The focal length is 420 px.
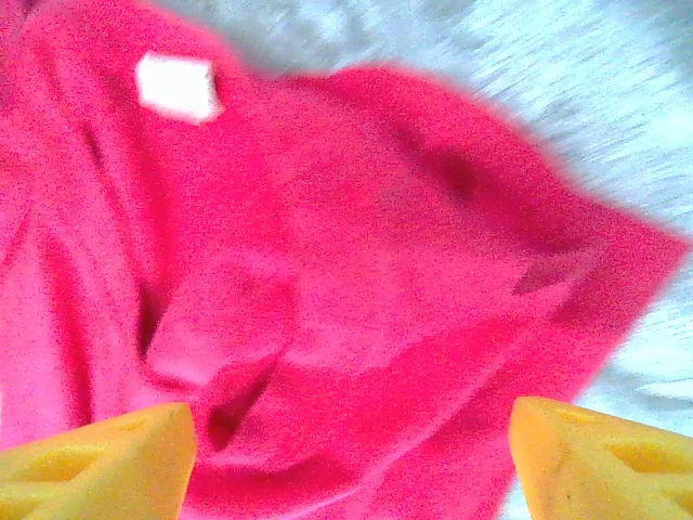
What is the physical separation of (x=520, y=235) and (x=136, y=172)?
5.47 inches

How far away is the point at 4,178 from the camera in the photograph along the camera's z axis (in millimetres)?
185

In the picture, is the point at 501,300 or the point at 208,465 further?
the point at 208,465

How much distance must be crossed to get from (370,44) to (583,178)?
77 mm

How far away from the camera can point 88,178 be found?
17.0 cm

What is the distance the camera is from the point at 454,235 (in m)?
0.123

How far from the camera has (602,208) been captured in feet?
0.391

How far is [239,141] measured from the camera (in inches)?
5.82

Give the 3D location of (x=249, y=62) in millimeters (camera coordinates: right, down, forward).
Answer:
(-36, -72, 152)

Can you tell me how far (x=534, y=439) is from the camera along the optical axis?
84 millimetres

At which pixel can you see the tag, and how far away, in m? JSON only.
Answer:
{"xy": [175, 86], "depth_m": 0.151}

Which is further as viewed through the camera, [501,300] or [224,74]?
[224,74]

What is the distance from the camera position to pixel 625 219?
0.385 ft

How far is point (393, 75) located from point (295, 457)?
13.2cm

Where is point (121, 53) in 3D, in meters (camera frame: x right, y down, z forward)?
(-0.088, -0.080, 0.162)

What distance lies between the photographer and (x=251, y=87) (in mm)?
143

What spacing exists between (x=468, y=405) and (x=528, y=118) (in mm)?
90

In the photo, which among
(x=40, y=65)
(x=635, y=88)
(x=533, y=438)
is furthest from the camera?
(x=40, y=65)
